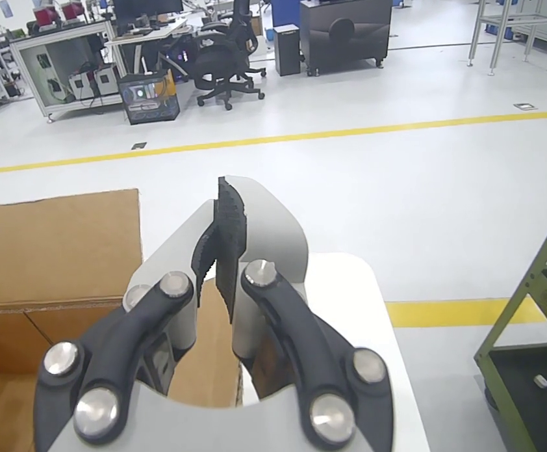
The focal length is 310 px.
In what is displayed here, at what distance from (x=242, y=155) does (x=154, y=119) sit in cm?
120.0

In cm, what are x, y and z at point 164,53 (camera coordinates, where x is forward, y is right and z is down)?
(296.5, -113.7, -178.8)

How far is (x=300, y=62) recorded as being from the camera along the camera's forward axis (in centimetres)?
326.1

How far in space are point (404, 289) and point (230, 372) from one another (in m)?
1.148

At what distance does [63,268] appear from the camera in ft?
1.041

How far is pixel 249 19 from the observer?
2.730m

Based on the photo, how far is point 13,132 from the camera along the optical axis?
2955mm

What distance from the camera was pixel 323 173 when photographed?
1861 millimetres

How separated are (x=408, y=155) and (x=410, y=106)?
2.443 feet

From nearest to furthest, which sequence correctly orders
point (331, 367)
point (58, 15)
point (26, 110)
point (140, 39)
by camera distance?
point (331, 367), point (140, 39), point (58, 15), point (26, 110)

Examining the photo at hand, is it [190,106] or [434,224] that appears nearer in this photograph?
[434,224]

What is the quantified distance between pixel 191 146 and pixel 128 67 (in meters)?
1.348

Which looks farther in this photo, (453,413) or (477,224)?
(477,224)

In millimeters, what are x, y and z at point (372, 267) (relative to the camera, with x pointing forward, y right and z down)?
(1325, 378, 168)

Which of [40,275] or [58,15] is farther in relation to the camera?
[58,15]

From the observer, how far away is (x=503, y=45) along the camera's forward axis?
137.17 inches

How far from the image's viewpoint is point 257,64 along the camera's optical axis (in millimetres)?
3637

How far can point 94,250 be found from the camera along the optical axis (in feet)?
1.043

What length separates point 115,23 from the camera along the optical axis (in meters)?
2.564

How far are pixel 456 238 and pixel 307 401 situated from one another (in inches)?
60.97

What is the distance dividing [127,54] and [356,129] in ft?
7.484

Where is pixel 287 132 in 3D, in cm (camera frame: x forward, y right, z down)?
(230.3, 8.0, -67.7)

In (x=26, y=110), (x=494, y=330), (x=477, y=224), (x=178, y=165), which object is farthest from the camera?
(x=26, y=110)
